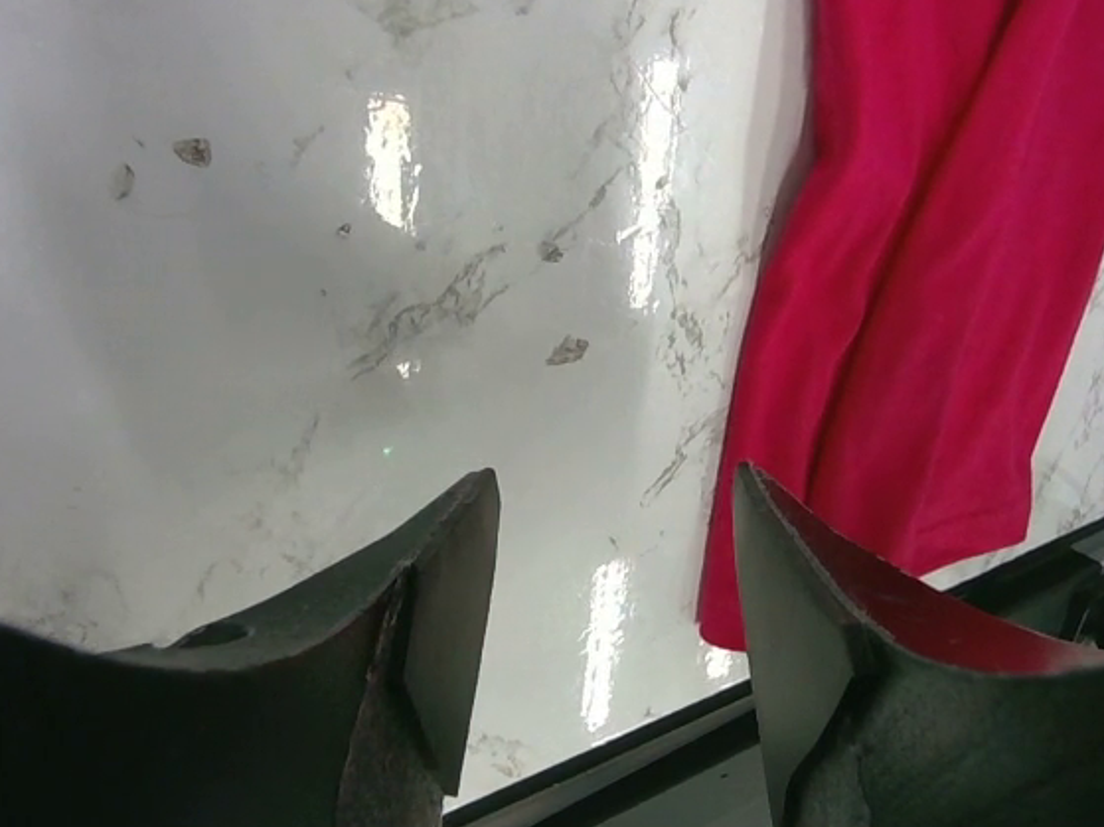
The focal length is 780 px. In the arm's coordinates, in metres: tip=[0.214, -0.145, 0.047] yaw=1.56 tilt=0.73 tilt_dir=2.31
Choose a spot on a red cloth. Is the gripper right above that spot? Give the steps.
Red cloth: pixel (996, 46)
Where the gripper would land: (518, 408)
Gap right in the picture: about 0.147 m
Gap up in the picture: about 0.078 m
Picture right, in the arm's axes = (cos(yaw), sin(yaw)) = (cos(1.56), sin(1.56)) = (0.011, 1.000)
Picture up, in the arm's axes = (-sin(yaw), cos(yaw)) = (-1.000, 0.011)
Move = gap right * picture right + gap up * picture up = 0.147 * (0.011, 1.000) + 0.078 * (-1.000, 0.011) = (-0.076, 0.148) m
Target = tip + move = (0.214, -0.145) + (-0.076, 0.148) = (0.138, 0.003) m
Distance to move = sqrt((-0.076)^2 + 0.148^2) = 0.166 m
Lined up (within 0.02 m)? 0.166 >= 0.02, so no
